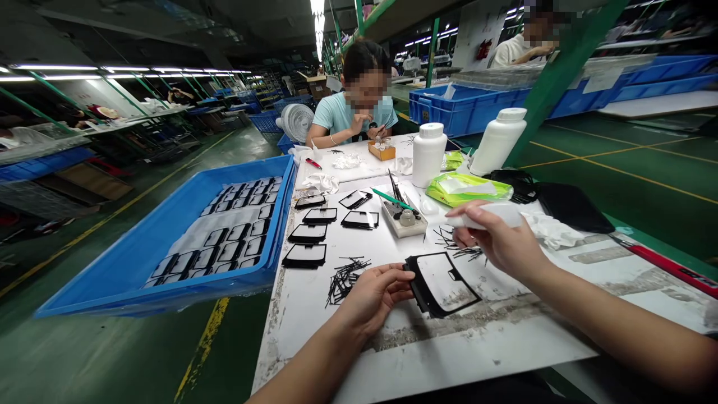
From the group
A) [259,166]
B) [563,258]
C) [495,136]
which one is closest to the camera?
[563,258]

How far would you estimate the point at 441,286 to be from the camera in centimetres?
27.3

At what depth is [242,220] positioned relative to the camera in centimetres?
64.9

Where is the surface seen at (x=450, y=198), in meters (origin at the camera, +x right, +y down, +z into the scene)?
(0.179, -0.009, 0.380)

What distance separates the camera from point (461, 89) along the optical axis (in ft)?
2.844

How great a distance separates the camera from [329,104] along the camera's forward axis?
2.651ft

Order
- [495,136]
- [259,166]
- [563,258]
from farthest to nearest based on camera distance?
1. [259,166]
2. [495,136]
3. [563,258]

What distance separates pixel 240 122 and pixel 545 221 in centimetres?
590.1

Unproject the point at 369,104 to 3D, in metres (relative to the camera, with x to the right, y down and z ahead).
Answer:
(0.015, -0.644, 0.894)

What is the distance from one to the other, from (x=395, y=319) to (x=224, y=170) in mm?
1005

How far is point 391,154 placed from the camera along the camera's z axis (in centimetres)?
61.8

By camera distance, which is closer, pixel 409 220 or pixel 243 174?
pixel 409 220

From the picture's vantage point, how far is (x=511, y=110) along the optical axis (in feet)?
1.141

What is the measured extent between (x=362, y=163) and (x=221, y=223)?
0.594m

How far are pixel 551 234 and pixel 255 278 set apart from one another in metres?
0.575

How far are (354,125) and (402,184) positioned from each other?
1.396ft

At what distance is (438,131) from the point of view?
34.9 cm

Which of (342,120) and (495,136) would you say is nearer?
(495,136)

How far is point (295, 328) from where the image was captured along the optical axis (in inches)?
10.07

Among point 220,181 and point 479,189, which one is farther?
point 220,181

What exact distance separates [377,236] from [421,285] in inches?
6.41

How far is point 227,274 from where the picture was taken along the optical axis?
0.363 metres

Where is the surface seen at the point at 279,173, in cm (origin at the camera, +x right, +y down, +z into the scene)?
(-43.8, -18.8, 89.2)
